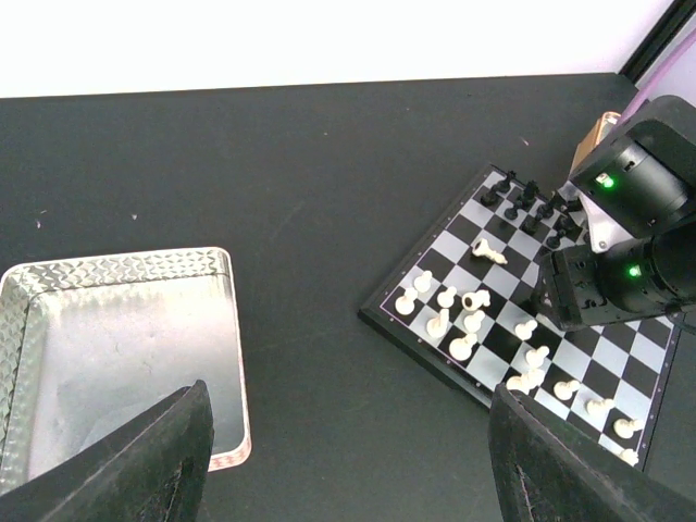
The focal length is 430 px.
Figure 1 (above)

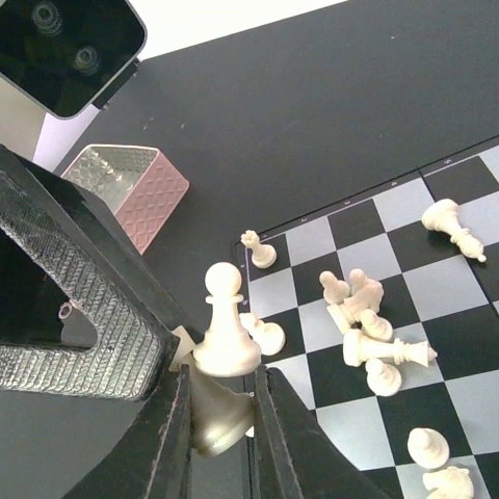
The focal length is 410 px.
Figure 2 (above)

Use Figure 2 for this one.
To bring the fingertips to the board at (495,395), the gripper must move 12 cm right, 6 cm down and 6 cm forward.
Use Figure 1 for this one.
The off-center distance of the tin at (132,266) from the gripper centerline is 19 cm left.
